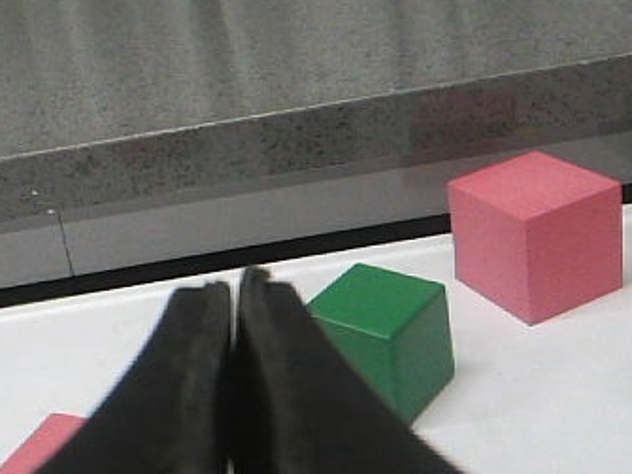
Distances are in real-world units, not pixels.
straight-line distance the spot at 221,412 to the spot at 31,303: 52.0 cm
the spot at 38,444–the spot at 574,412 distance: 22.8 cm
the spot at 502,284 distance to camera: 49.4 cm
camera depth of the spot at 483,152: 56.0 cm
